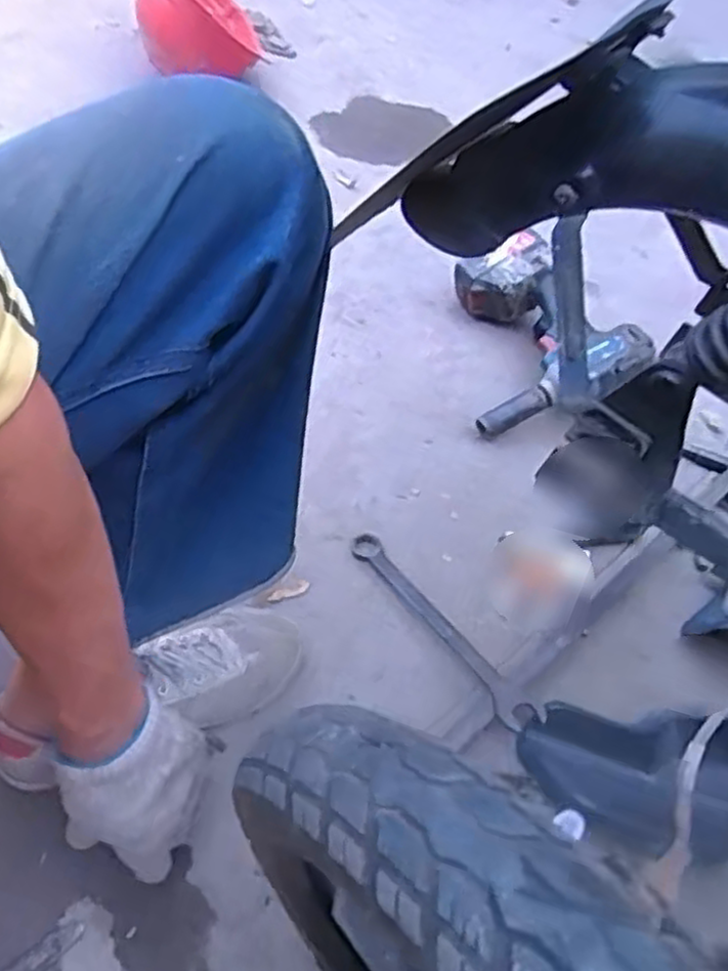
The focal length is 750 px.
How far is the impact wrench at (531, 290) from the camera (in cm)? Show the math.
Edge pixels: (474, 423), (655, 352)
Physical size across the line of sight ≈ 23.7 cm
Size in pixels = √((655 - 474)² + (423 - 352)²) = 194 px
Depth = focal length · physical size / size in pixels = 750 · 23.7 / 194 = 91.6 cm
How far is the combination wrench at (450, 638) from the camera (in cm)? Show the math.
Edge pixels: (354, 538), (524, 724)
Physical size across the line of sight ≈ 24.4 cm
Size in pixels = √((524 - 354)² + (724 - 538)²) = 252 px
Depth = focal length · physical size / size in pixels = 750 · 24.4 / 252 = 72.6 cm
